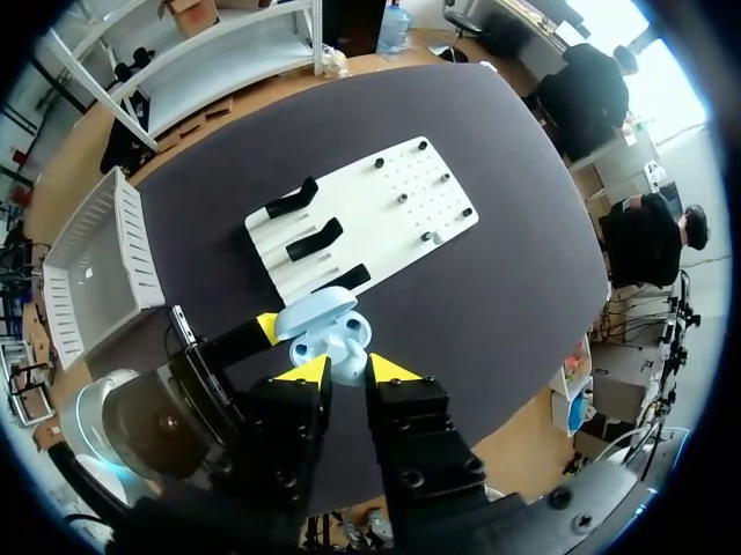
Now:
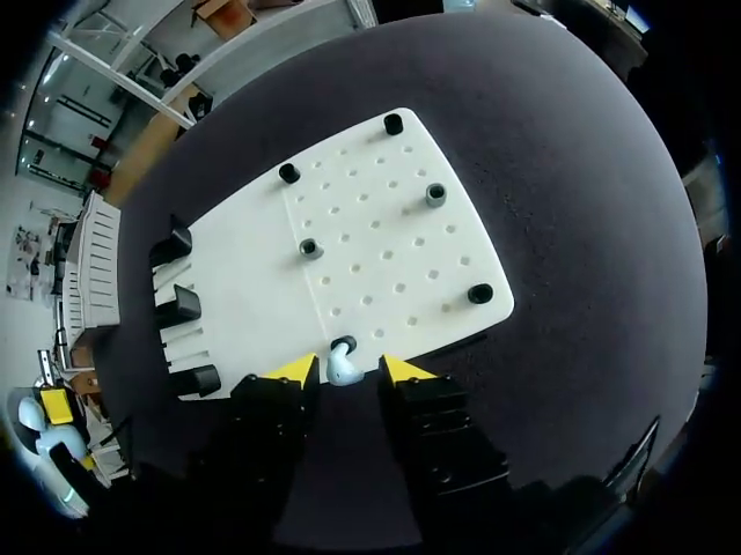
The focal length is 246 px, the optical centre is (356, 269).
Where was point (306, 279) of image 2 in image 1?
[400, 212]
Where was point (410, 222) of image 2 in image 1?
[436, 187]
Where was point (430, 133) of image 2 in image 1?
[434, 150]
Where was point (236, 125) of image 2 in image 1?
[309, 125]
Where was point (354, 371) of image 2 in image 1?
[443, 238]
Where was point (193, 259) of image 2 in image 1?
[310, 210]
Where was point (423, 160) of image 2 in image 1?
[436, 162]
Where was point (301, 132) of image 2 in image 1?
[369, 140]
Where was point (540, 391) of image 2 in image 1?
[498, 253]
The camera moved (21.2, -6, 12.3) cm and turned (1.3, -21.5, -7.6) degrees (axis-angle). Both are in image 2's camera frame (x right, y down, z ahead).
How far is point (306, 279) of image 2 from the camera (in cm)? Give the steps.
Match in image 1: (400, 212)
Lens distortion: small
Without the rotation = (400, 212) rotated by (-1.3, 21.5, 7.6) degrees = (515, 223)
Shift in x = 515 - 306 = 209 px
Pixels from centre = 515 - 356 = 159 px
Depth = (focal length * move right - pixels from centre * move ahead) / shift = (246 * 21.2 - 159 * 12.3) / 209 = (5215.2 - 1955.7) / 209 = 3259.5 / 209 = 15.6 cm
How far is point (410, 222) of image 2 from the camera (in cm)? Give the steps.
Match in image 1: (436, 187)
Lens distortion: too large to triangulate
Depth ~ 14.0 cm
